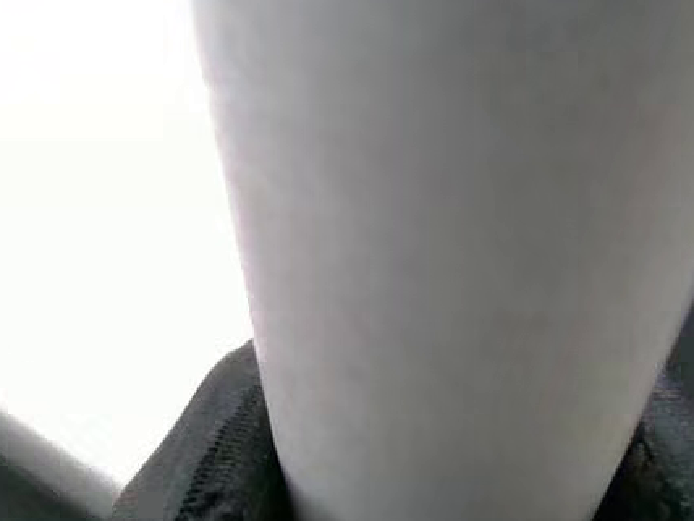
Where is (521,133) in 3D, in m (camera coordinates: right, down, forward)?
(0.013, -0.009, 0.047)

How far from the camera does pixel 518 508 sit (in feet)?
0.18

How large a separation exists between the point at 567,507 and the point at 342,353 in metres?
0.03

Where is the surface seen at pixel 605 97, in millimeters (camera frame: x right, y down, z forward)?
(18, -11, 45)

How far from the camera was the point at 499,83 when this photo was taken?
4.5cm

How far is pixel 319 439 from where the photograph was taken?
0.06m

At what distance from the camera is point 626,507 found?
62 mm

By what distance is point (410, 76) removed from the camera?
0.05 metres

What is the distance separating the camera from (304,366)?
0.177 ft

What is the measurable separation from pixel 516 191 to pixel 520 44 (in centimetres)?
1.1

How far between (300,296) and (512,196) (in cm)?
1.8

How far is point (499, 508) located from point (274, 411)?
2.2 centimetres

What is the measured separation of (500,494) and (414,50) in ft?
0.12

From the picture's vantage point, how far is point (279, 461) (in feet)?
0.22

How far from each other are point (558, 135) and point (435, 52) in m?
0.01

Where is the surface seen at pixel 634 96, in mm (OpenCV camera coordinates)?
(20, -11, 45)

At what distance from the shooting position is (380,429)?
0.05 meters

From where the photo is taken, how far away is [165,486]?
6.1 centimetres
